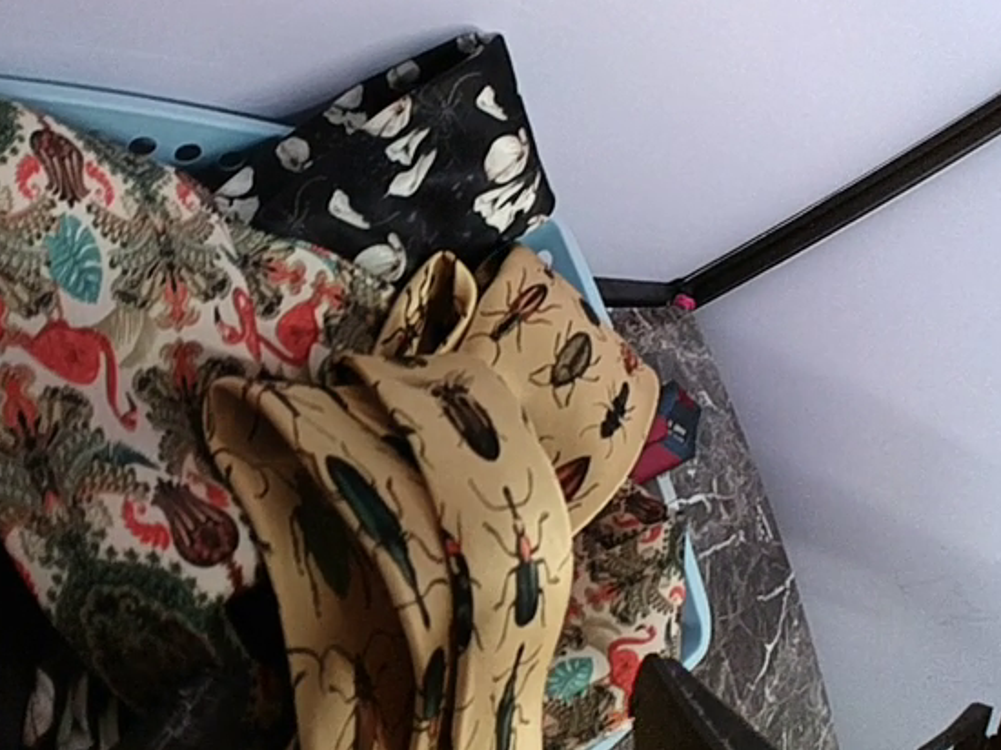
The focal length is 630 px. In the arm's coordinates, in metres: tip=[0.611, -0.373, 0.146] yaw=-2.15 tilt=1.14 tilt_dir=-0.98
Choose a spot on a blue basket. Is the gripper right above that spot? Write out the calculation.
Blue basket: pixel (186, 135)
Spot straight below the gripper: (395, 703)
Error right in the image ≈ -0.058 m
Error up in the image ≈ 0.141 m
Image right, in the arm's axes = (cos(yaw), sin(yaw)) = (cos(-2.15), sin(-2.15)) = (-0.547, -0.837)
Image up, in the arm's axes = (-sin(yaw), cos(yaw)) = (0.837, -0.547)
Move = error right × image right + error up × image up = -0.058 × (-0.547, -0.837) + 0.141 × (0.837, -0.547) = (0.150, -0.029) m
Goal = tip + move = (0.611, -0.373) + (0.150, -0.029) = (0.761, -0.402) m
Length of the move = √(0.150² + (-0.029)²) = 0.153 m
Lined up (within 0.02 m)? 0.153 ≥ 0.02, so no
